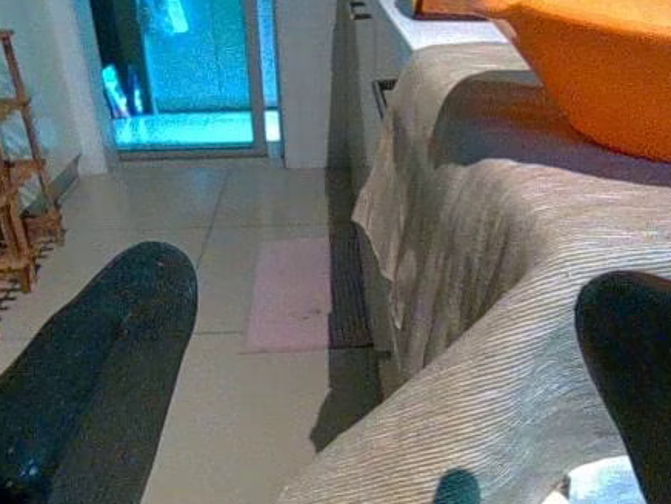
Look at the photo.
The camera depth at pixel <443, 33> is 527 millimetres.
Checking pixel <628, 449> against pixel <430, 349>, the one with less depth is pixel <628, 449>.
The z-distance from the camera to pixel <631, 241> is 191 millimetres.
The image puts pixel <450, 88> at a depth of 362 millimetres.
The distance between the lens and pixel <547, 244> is 195 millimetres.
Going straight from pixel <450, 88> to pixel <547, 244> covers 191 millimetres.
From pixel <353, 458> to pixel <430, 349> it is 104 millimetres.
